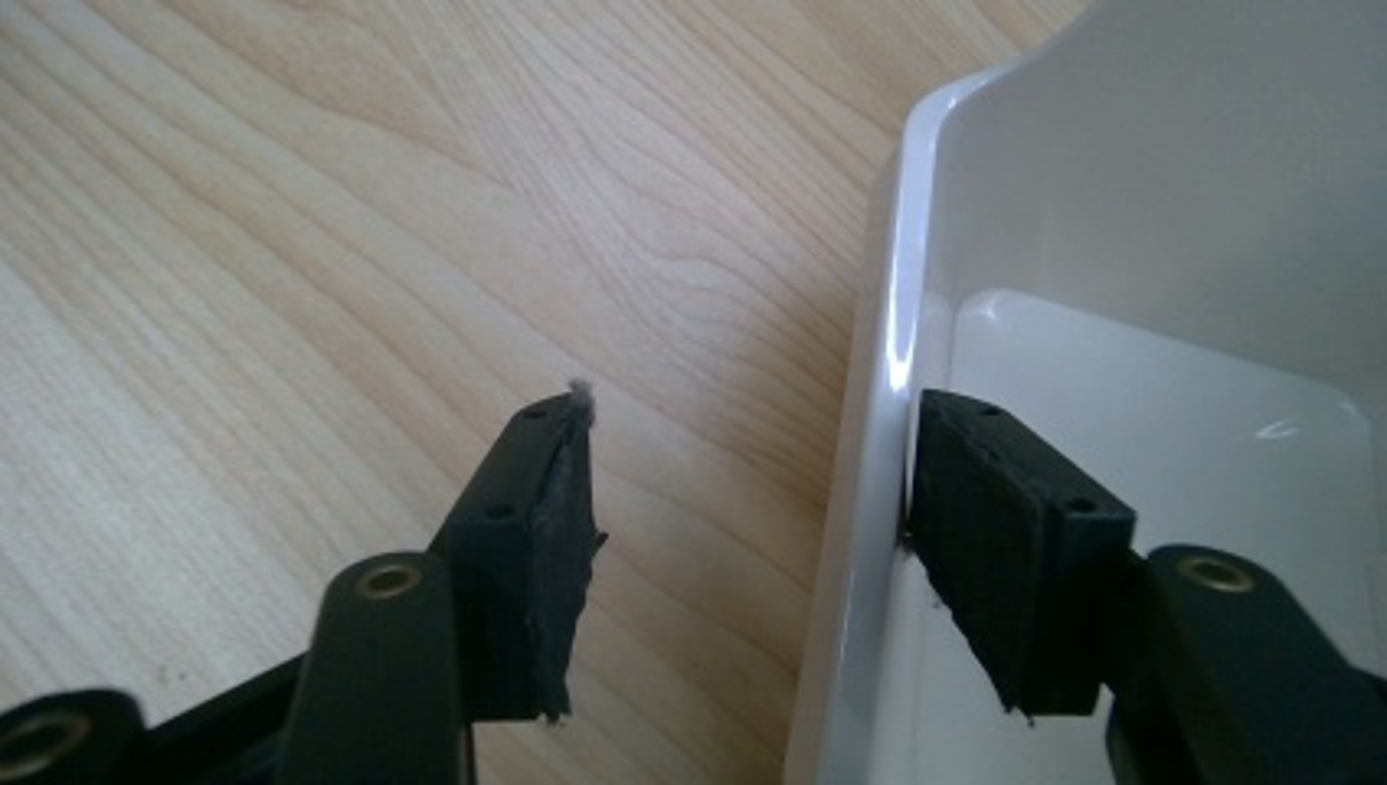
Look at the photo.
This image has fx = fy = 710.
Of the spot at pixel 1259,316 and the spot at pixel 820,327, the spot at pixel 1259,316 is higher.
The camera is 14.8 cm above the table.
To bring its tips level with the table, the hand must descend 4.3 cm.
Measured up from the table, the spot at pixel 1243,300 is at 2.4 cm.
